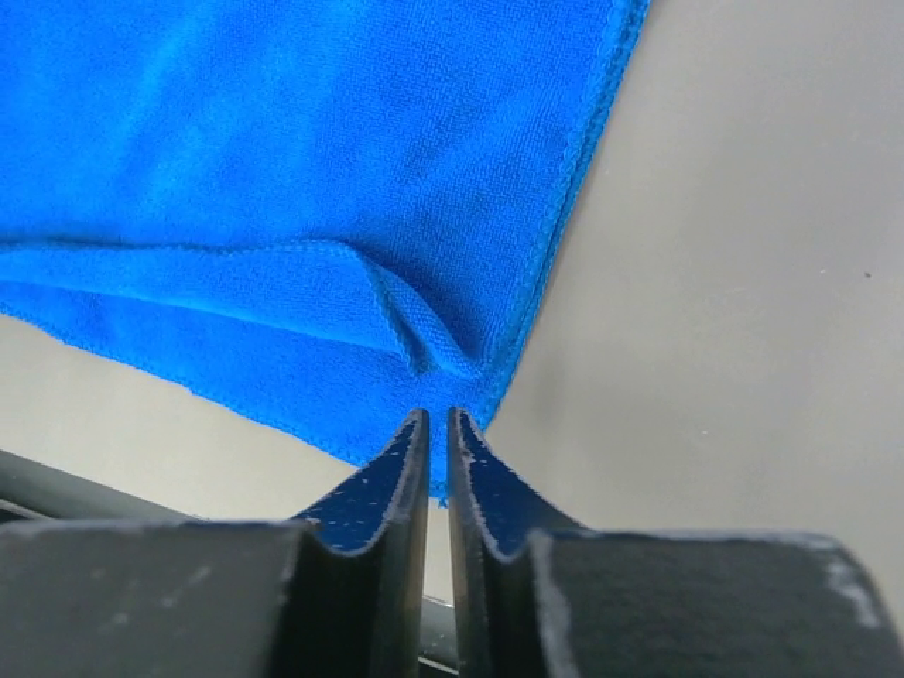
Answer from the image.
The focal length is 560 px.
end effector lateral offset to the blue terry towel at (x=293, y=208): left by 53 mm
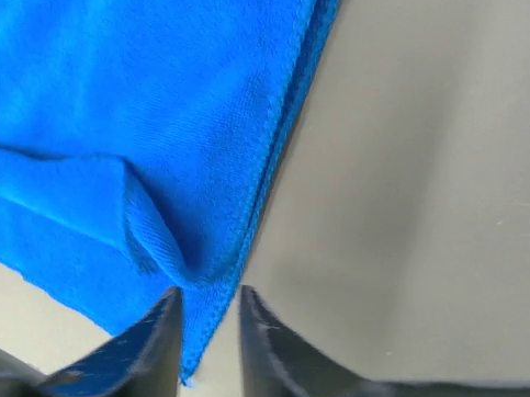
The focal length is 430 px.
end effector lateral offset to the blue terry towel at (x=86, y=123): left by 58 mm
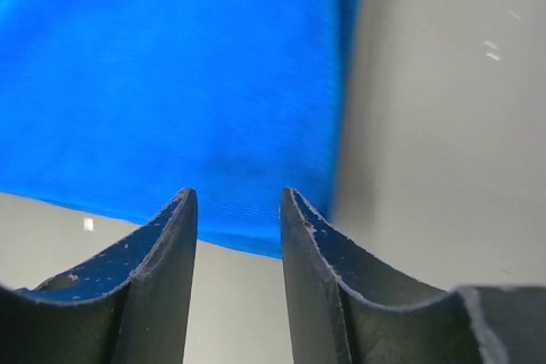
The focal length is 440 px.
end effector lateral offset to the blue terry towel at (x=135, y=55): left by 62 mm
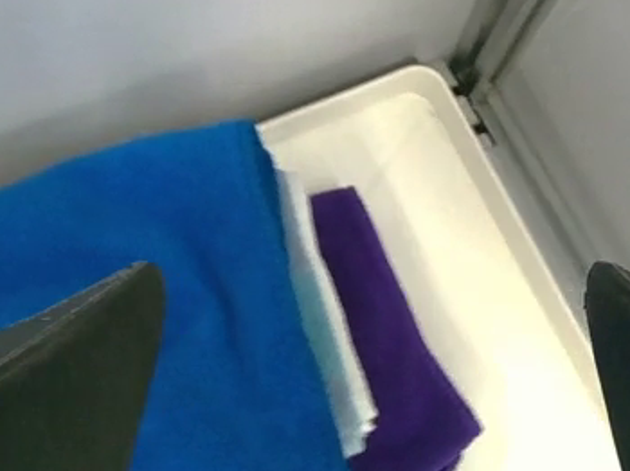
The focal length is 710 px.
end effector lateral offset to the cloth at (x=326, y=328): left by 22 mm
